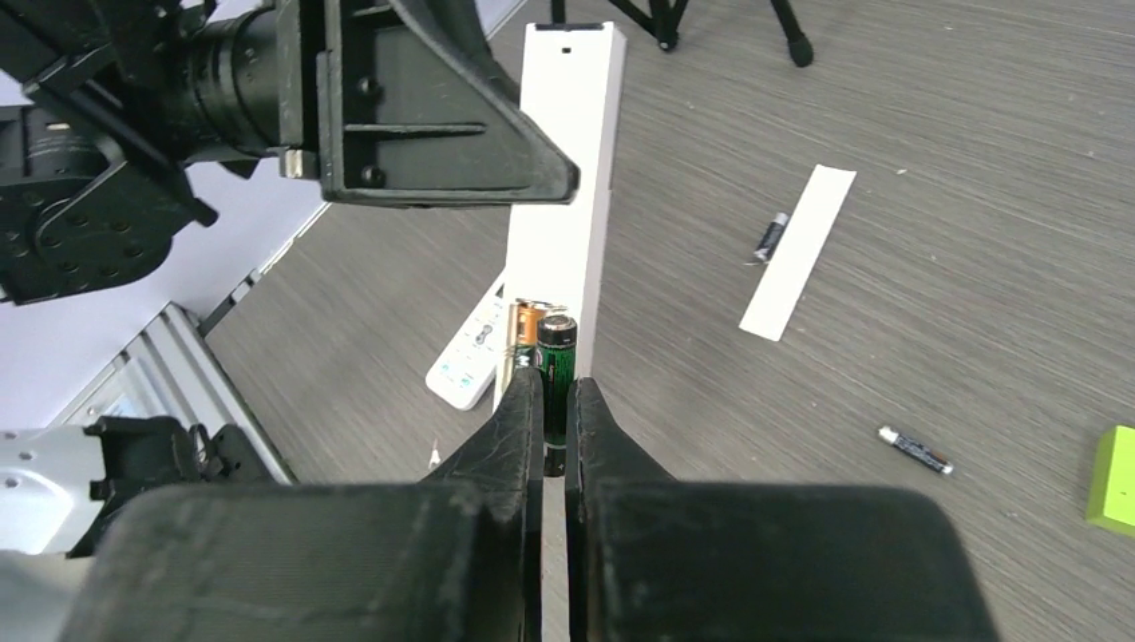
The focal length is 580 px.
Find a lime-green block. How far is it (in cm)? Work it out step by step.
Position in the image: (1108, 500)
Opposite edges: (1110, 430), (1110, 528)
Apparent size = 528 - 430 = 98 px
Physical size ~ 5.1 cm
Depth = focal length * physical size / apparent size = 580 * 5.1 / 98 = 30.2 cm
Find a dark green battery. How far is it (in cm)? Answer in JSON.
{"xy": [557, 333], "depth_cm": 14.1}
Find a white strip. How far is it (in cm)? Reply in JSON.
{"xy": [778, 293], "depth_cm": 41.8}
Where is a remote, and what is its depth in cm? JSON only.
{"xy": [462, 371], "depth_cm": 45.6}
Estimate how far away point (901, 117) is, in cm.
44.7
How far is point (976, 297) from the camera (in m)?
0.373
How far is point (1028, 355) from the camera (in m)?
0.349
